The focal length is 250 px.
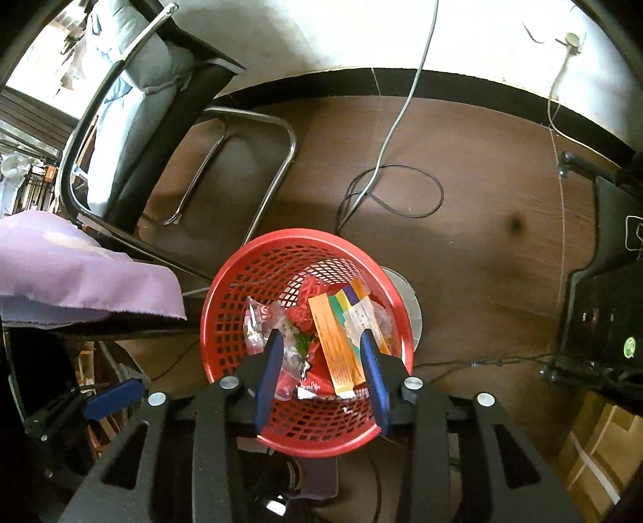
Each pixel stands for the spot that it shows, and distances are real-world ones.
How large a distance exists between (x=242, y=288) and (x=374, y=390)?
204 millimetres

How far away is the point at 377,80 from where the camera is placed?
1.924ft

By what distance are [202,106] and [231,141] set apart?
1.832 ft

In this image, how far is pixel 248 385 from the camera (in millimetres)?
82

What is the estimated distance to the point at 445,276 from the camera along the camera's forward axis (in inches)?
21.09

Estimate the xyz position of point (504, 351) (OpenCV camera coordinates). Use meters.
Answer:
(0.435, 0.182, 0.454)

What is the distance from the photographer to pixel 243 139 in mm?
852

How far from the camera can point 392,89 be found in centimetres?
60.9

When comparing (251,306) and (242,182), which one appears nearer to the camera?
(251,306)

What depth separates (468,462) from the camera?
0.161ft

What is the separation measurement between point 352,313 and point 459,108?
29.48 inches

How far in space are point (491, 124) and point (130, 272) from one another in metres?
0.89

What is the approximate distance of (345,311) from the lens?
0.827 ft

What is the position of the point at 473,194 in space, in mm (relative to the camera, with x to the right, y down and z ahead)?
(387, -206, 526)

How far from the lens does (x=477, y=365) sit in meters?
0.48

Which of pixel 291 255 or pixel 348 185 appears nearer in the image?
pixel 291 255

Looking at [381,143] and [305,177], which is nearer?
[381,143]

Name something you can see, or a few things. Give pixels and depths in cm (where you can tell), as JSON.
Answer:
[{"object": "carton", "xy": [342, 334], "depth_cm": 24.1}, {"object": "black computer case", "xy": [603, 306]}, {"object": "purple cloth", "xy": [80, 274]}, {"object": "cardboard box", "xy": [603, 451]}]
